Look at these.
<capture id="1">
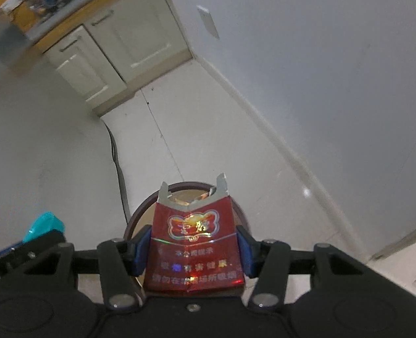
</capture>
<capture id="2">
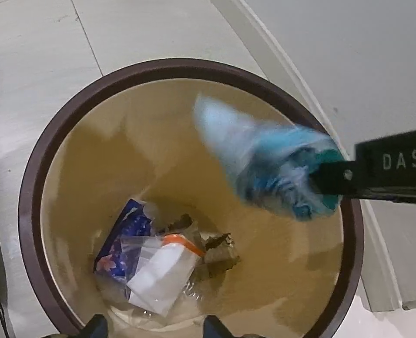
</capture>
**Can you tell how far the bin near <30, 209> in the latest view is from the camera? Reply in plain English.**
0.175 m or so.

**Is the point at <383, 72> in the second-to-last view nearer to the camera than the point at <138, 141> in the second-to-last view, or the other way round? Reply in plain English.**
The point at <383, 72> in the second-to-last view is nearer.

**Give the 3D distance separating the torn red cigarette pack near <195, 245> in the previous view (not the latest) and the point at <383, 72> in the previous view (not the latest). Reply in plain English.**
They're about 0.266 m apart.

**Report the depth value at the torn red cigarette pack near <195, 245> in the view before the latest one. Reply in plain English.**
Close to 0.119 m.

